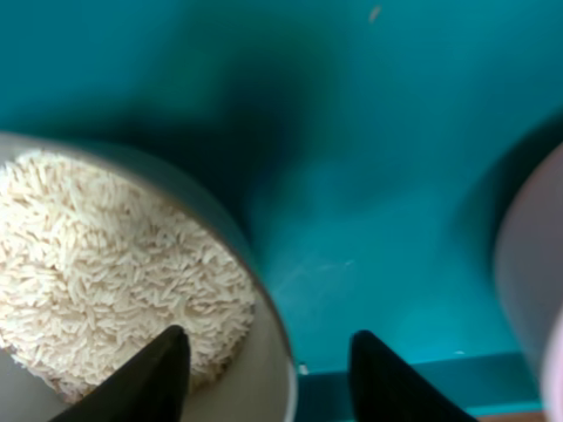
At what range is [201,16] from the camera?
0.10 metres

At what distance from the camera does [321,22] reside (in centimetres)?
10.5

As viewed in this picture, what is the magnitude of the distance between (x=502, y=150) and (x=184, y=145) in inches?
3.88

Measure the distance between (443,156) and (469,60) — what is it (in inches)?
1.11

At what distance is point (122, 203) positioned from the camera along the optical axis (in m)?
0.12

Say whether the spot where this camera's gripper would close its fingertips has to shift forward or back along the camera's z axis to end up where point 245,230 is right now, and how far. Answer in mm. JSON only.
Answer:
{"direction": "forward", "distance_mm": 33}

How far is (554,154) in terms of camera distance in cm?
11.4

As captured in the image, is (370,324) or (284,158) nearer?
(284,158)

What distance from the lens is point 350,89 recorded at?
11.2cm

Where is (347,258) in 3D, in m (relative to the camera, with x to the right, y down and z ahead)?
(0.023, 0.016, 0.133)

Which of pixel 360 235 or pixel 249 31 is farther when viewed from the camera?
pixel 360 235

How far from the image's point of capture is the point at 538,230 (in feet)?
0.34

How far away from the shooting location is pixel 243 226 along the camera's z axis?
0.13 m

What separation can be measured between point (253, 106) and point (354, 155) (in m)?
0.03

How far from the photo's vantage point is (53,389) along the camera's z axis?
135 millimetres

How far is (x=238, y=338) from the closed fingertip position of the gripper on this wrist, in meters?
0.03

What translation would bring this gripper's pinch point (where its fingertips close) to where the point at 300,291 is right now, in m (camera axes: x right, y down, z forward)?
(0.011, -0.005, 0.042)

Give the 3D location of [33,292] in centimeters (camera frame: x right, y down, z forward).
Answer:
(-8.2, 2.7, 12.3)

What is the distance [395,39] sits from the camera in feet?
0.35

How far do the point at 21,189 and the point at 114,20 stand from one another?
0.06m

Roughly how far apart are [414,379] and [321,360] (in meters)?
0.09

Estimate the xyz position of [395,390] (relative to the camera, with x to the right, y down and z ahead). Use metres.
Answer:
(0.019, 0.031, 0.065)

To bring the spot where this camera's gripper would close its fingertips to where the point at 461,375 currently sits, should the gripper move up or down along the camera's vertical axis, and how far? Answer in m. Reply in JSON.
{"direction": "down", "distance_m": 0.030}

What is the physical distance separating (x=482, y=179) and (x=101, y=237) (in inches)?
4.86
